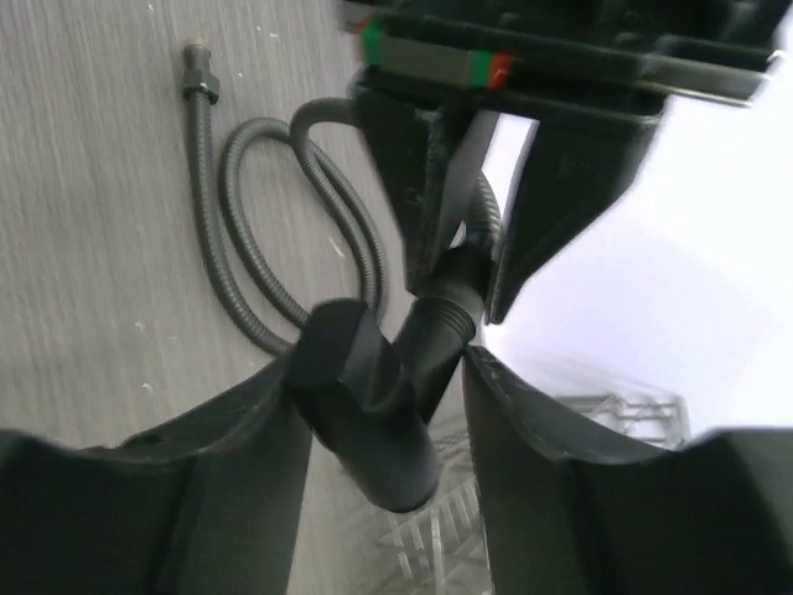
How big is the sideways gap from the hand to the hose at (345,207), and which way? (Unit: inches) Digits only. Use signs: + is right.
-1.9
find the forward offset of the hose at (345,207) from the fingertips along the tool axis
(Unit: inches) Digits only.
10.6
